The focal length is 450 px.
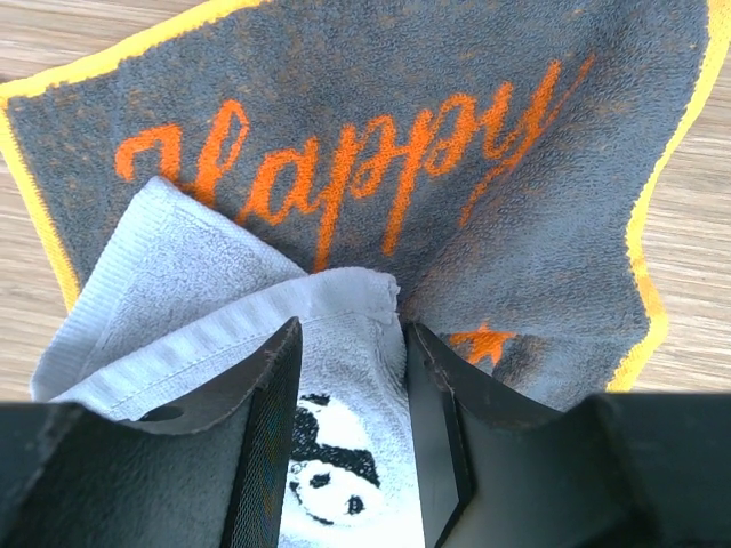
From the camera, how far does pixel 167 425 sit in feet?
0.21

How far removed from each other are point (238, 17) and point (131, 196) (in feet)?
0.25

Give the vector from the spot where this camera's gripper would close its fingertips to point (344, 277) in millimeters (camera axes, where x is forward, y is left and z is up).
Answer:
(1, 4, 18)

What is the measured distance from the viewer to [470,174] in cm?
15.6

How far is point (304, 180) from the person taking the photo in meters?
0.16

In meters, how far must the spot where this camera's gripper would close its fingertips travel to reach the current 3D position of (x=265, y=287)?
0.04

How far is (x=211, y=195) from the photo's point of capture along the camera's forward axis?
168mm

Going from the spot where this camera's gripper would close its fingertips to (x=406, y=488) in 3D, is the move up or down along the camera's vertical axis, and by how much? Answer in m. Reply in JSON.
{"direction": "down", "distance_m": 0.056}

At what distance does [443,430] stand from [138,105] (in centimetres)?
15.5

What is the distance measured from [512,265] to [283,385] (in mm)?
89

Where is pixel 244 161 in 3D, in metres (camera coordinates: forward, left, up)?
(0.163, 0.044, 0.042)

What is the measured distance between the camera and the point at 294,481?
158mm

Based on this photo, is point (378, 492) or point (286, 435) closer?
point (286, 435)

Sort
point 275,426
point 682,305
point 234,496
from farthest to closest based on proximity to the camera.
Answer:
point 682,305 → point 275,426 → point 234,496

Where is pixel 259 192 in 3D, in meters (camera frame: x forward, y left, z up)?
(0.166, 0.040, 0.031)

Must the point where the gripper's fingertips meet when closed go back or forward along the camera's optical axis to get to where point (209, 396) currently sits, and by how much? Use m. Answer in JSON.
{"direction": "back", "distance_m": 0.066}

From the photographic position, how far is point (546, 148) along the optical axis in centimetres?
14.7

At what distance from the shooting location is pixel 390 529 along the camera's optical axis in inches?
6.41

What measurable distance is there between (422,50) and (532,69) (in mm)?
36

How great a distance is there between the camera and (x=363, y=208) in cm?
16.4

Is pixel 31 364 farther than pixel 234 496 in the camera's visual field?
Yes

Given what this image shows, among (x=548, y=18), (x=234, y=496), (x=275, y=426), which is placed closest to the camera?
(x=234, y=496)

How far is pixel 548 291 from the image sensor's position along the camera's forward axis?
0.507 ft

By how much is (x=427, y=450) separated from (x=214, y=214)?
0.12m

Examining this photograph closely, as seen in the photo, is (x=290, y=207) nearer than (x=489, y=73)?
No

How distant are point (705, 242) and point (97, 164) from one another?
224 mm

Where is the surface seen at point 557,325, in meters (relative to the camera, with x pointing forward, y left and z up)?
(0.158, -0.068, -0.017)
